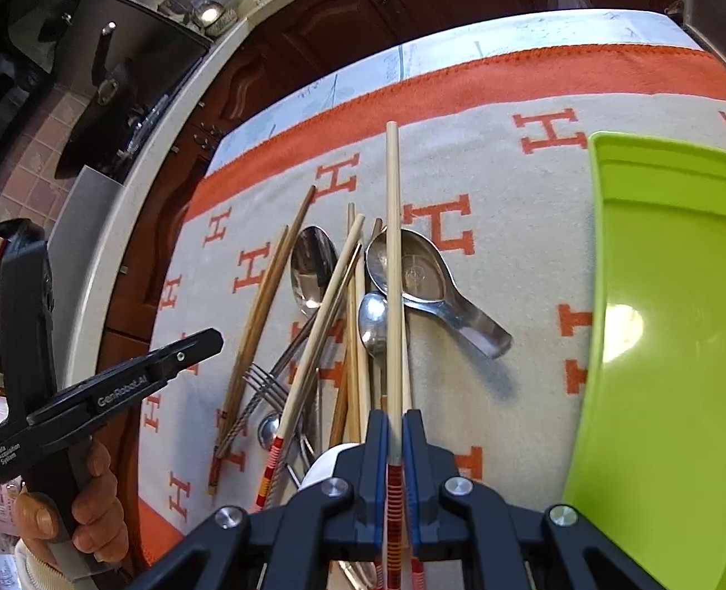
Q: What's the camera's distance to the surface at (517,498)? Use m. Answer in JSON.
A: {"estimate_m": 0.127}
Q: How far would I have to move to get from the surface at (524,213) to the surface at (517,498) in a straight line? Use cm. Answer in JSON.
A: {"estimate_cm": 15.4}
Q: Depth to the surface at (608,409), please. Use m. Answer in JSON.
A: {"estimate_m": 0.117}
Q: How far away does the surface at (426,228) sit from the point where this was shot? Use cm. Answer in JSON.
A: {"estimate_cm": 20.9}
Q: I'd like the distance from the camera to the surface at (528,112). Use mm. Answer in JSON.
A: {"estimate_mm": 199}
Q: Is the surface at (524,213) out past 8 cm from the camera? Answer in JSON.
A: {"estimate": true}
